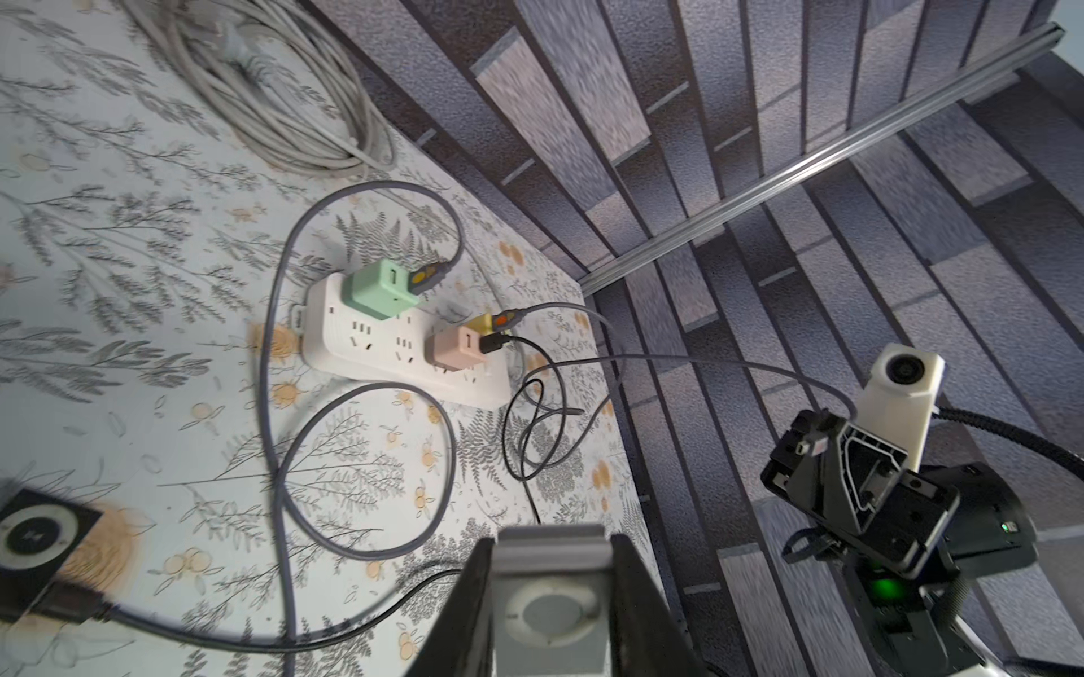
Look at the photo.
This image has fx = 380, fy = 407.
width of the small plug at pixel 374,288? roughly 51 mm
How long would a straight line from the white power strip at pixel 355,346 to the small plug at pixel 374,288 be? roughly 48 mm
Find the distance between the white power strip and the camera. roughly 301 mm
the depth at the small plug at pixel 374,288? roughly 290 mm
